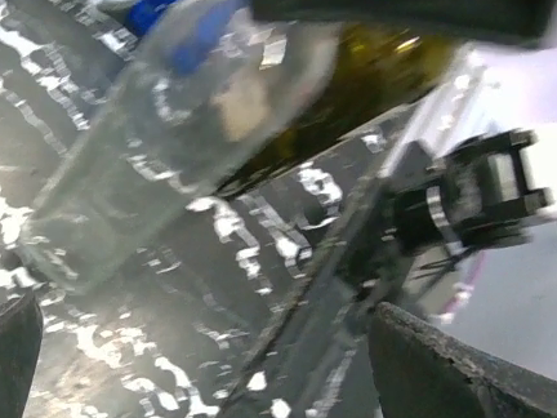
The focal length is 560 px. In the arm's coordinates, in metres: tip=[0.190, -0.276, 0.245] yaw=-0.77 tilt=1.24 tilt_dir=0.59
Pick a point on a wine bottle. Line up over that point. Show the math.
Wine bottle: pixel (391, 61)
Where the gripper would land: (3, 372)
Offset right in the image ≈ 0.127 m
Offset up in the image ≈ 0.146 m
Image right, in the arm's axes = (cos(yaw), sin(yaw)) = (cos(-0.77), sin(-0.77)) = (0.718, -0.696)
Image up, in the arm's axes = (-sin(yaw), cos(yaw)) = (0.696, 0.718)
Move = offset right × image right + offset up × image up = 0.127 × (0.718, -0.696) + 0.146 × (0.696, 0.718) = (0.193, 0.016) m
Goal = tip + move = (0.190, -0.276) + (0.193, 0.016) = (0.383, -0.260) m
Length of the move = √(0.193² + 0.016²) = 0.194 m
Lined up before the move (within 0.02 m)? 0.194 ≥ 0.02, so no
